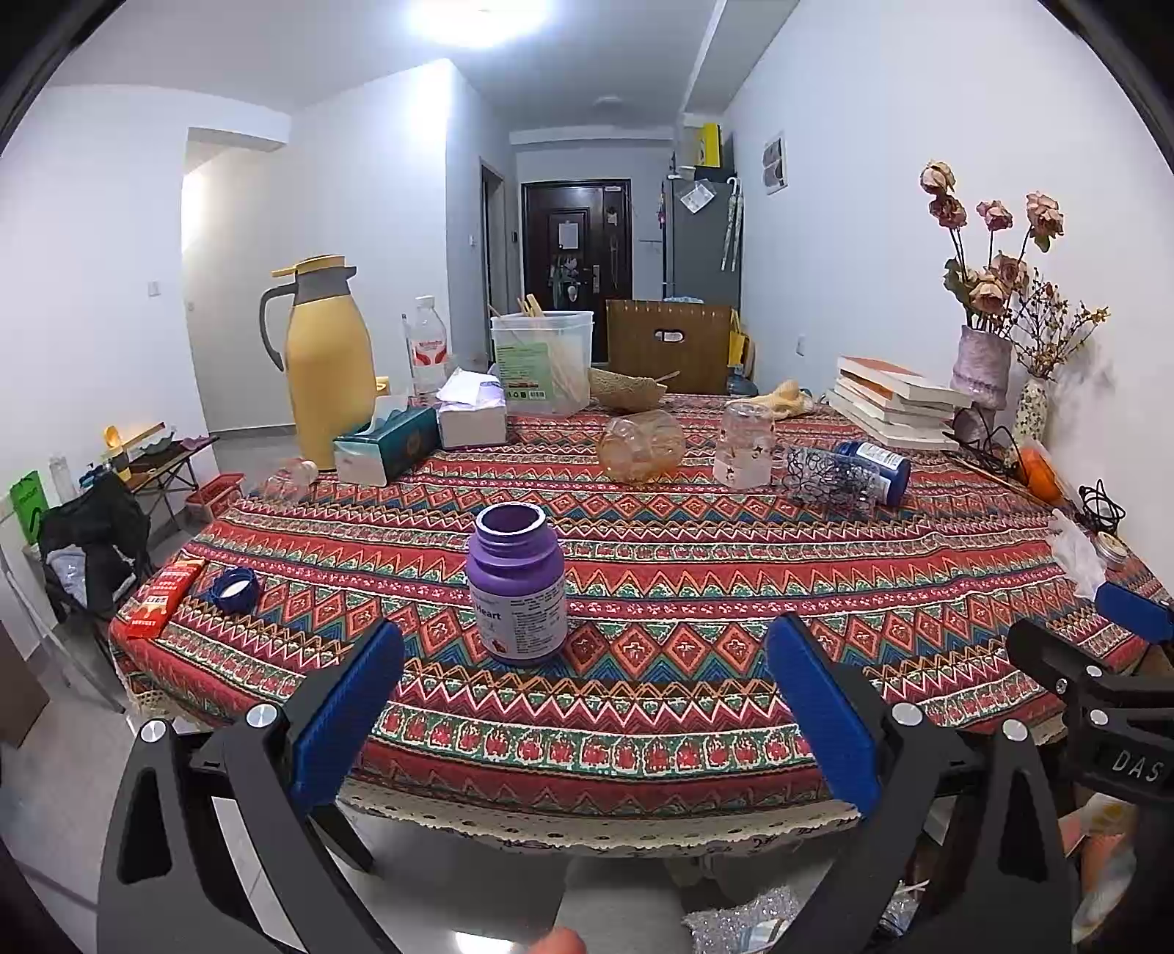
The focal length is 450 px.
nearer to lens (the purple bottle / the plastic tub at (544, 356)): the purple bottle
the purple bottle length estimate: 11 centimeters
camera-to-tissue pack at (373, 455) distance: 52 centimeters
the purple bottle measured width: 6 centimeters
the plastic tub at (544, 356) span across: 16 centimeters
